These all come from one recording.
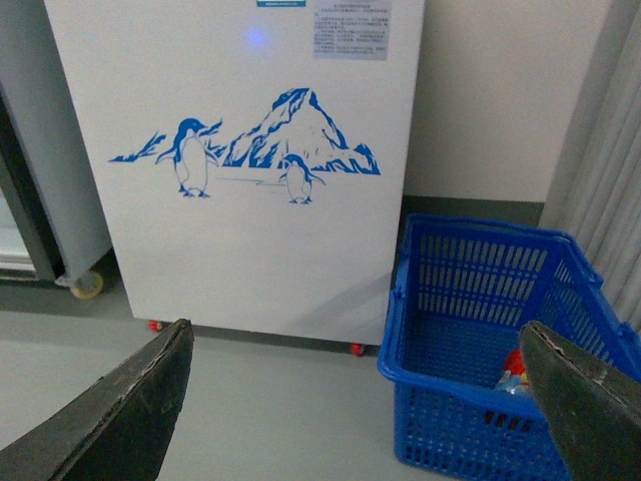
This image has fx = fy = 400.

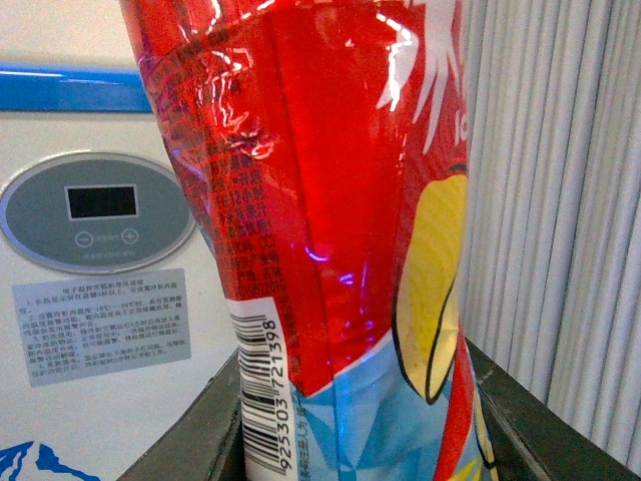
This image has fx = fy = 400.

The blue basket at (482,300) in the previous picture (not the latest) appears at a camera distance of 33.9 in.
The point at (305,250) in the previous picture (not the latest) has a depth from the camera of 26.5 in.
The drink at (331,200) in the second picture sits 2.4 in from the camera.
